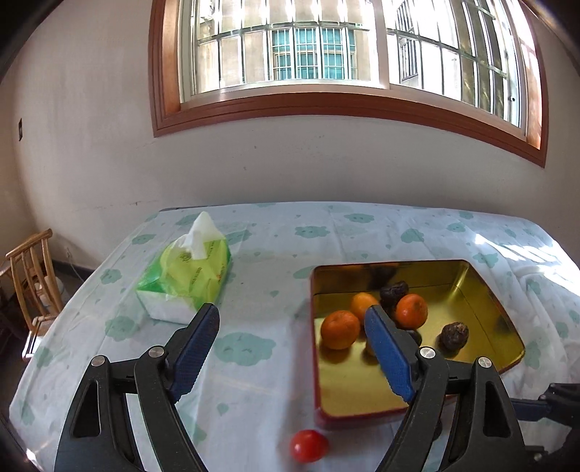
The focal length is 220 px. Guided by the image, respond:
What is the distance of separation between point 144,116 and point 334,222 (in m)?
0.746

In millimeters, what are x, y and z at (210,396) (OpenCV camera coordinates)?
(-79, 147, 172)

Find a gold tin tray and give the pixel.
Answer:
[482,290]

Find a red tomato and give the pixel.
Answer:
[308, 446]

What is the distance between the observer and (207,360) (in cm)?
20.7

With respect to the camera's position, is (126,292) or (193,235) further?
(126,292)

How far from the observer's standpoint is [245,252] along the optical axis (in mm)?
378

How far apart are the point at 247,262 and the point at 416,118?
587mm

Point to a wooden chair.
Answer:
(32, 275)

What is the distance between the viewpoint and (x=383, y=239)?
397 mm

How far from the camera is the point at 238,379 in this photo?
7.50 inches

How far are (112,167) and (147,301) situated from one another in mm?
837

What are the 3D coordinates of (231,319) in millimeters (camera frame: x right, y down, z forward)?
(-73, 90, 258)

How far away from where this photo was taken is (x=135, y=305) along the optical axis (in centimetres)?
26.9

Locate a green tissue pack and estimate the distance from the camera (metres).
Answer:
(185, 279), 0.239 metres

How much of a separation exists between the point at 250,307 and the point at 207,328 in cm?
18.3

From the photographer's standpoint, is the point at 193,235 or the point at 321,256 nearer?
the point at 193,235

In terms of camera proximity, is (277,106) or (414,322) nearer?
(414,322)

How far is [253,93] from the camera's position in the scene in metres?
0.570

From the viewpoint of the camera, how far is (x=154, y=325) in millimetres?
242

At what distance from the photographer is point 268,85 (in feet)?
1.924
